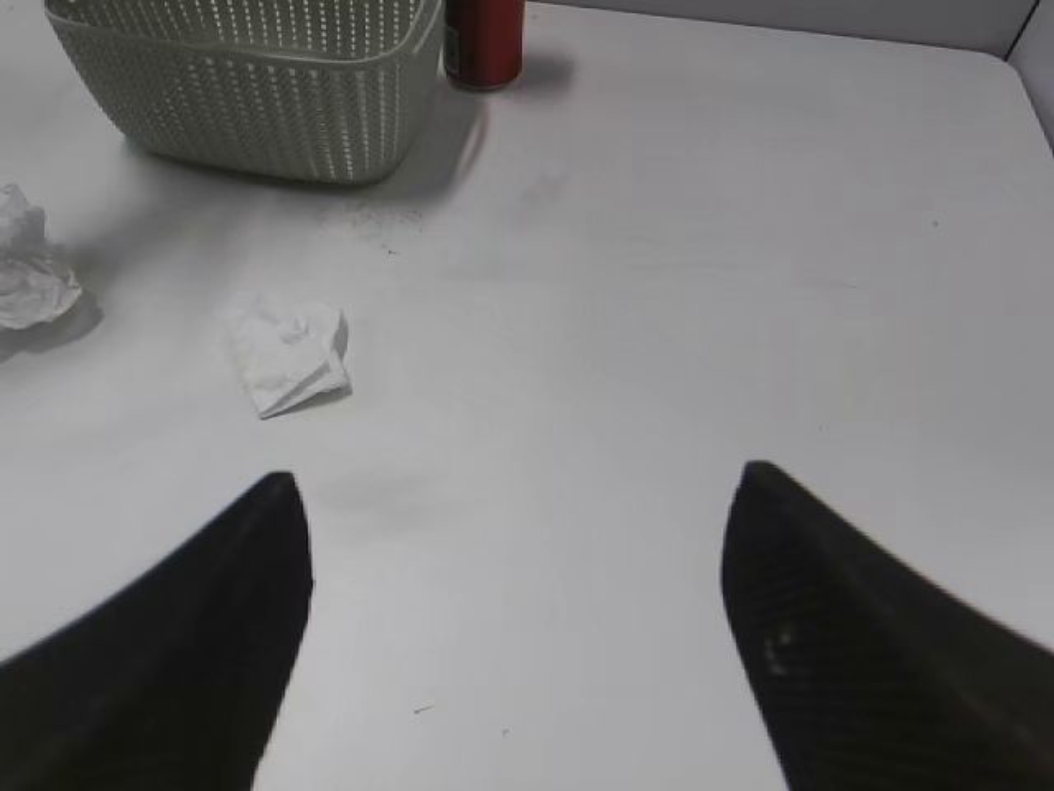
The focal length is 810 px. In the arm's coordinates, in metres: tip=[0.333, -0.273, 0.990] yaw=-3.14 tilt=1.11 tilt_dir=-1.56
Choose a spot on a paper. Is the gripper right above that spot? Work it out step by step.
Paper: pixel (38, 284)
Going straight down, the gripper lands: below the picture
Error right in the picture: about -0.239 m
Error up in the picture: about 0.236 m
Picture right, in the arm's axes = (cos(yaw), sin(yaw)) = (cos(-3.14), sin(-3.14)) = (-1.000, -0.002)
Picture up, in the arm's axes = (-sin(yaw), cos(yaw)) = (0.002, -1.000)
Move = error right * picture right + error up * picture up = -0.239 * (-1.000, -0.002) + 0.236 * (0.002, -1.000) = (0.239, -0.236) m
Goal = tip + move = (0.333, -0.273) + (0.239, -0.236) = (0.572, -0.509) m
Distance to move = sqrt(0.239^2 + (-0.236)^2) = 0.336 m
Lined up (within 0.02 m)? 0.336 >= 0.02, so no
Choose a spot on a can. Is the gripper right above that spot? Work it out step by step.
Can: pixel (485, 28)
Going straight down, the gripper lands: below the picture
Error right in the picture: about -0.017 m
Error up in the picture: about 0.407 m
Picture right, in the arm's axes = (cos(yaw), sin(yaw)) = (cos(-3.14), sin(-3.14)) = (-1.000, -0.002)
Picture up, in the arm's axes = (-sin(yaw), cos(yaw)) = (0.002, -1.000)
Move = error right * picture right + error up * picture up = -0.017 * (-1.000, -0.002) + 0.407 * (0.002, -1.000) = (0.018, -0.407) m
Goal = tip + move = (0.333, -0.273) + (0.018, -0.407) = (0.351, -0.680) m
Distance to move = sqrt(0.018^2 + (-0.407)^2) = 0.407 m
Lined up (within 0.02 m)? 0.407 >= 0.02, so no
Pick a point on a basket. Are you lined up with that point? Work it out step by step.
Basket: pixel (287, 89)
Going straight down, the gripper lands: below the picture
Error right in the picture: about -0.114 m
Error up in the picture: about 0.309 m
Picture right, in the arm's axes = (cos(yaw), sin(yaw)) = (cos(-3.14), sin(-3.14)) = (-1.000, -0.002)
Picture up, in the arm's axes = (-sin(yaw), cos(yaw)) = (0.002, -1.000)
Move = error right * picture right + error up * picture up = -0.114 * (-1.000, -0.002) + 0.309 * (0.002, -1.000) = (0.115, -0.309) m
Goal = tip + move = (0.333, -0.273) + (0.115, -0.309) = (0.448, -0.582) m
Distance to move = sqrt(0.115^2 + (-0.309)^2) = 0.330 m
Lined up (within 0.02 m)? 0.330 >= 0.02, so no
